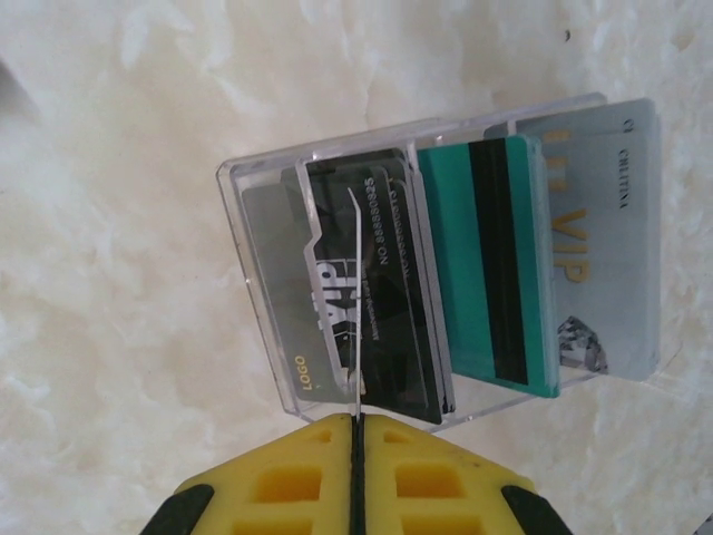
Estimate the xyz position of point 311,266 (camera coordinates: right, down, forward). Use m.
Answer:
(-0.015, -0.002, 0.147)

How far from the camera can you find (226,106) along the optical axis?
0.504 ft

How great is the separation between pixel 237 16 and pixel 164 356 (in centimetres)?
12.4

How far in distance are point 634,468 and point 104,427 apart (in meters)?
0.332

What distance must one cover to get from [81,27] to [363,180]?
0.323 feet

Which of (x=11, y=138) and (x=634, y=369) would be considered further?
(x=634, y=369)

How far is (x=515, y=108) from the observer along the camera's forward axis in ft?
0.666

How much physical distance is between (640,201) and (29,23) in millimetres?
191

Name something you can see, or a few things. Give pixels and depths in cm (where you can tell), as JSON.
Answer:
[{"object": "grey card marked LOGO", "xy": [284, 301], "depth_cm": 16.1}, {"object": "silver VIP card", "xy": [602, 235], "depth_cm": 14.5}, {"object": "clear plastic box", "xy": [251, 269]}, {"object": "black card", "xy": [392, 278], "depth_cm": 13.9}]

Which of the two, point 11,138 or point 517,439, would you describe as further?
point 517,439

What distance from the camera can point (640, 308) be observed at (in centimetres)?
14.5

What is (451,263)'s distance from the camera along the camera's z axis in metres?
0.153

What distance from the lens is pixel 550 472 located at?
267 mm

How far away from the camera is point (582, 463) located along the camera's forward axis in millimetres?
278

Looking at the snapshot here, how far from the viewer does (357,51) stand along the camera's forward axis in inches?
6.62

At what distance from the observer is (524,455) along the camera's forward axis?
25.4cm

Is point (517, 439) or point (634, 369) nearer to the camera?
point (634, 369)

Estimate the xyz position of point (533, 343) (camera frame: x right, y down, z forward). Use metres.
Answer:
(0.059, 0.024, 0.147)
